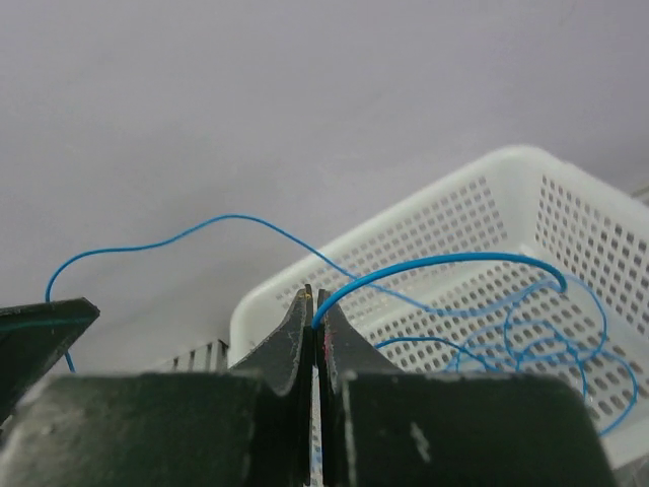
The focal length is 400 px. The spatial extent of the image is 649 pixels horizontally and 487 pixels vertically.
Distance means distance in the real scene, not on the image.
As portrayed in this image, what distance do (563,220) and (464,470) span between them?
1.264ft

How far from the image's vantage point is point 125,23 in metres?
0.302

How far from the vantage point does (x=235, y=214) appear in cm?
42.6

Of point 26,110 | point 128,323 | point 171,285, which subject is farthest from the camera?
point 128,323

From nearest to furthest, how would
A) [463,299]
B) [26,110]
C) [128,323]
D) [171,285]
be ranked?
[26,110]
[463,299]
[171,285]
[128,323]

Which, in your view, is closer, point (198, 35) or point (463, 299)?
point (198, 35)

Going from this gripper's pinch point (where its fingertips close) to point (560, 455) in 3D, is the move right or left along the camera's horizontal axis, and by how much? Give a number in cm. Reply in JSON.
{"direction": "right", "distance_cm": 2.0}

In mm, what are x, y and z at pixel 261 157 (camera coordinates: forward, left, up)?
(387, 60, 84)

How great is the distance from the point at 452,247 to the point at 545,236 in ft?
0.288

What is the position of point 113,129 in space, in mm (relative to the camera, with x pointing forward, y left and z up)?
(353, 188, 103)

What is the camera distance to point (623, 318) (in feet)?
1.045

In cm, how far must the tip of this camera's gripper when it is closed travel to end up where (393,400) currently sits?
11.7

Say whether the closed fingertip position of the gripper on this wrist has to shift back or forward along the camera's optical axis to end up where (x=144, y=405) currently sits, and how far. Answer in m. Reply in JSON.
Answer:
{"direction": "back", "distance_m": 0.117}

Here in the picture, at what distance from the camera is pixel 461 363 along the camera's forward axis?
1.207ft

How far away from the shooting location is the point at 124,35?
306mm

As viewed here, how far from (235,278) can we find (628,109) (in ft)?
1.506

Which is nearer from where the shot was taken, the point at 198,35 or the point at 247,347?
the point at 198,35

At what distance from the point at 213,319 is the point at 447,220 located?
326 mm

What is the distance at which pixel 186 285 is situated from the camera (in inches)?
19.12

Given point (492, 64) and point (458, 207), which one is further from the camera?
point (458, 207)

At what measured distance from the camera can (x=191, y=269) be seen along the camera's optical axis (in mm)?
469

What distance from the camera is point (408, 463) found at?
30mm

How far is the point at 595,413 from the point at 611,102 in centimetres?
29.4

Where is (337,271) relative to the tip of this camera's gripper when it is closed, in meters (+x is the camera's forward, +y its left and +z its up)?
(0.270, -0.017, -0.008)

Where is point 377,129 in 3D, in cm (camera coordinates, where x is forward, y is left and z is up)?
(38.0, -5.3, 11.1)

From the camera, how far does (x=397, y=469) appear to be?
29 millimetres

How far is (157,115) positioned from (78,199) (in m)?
0.128
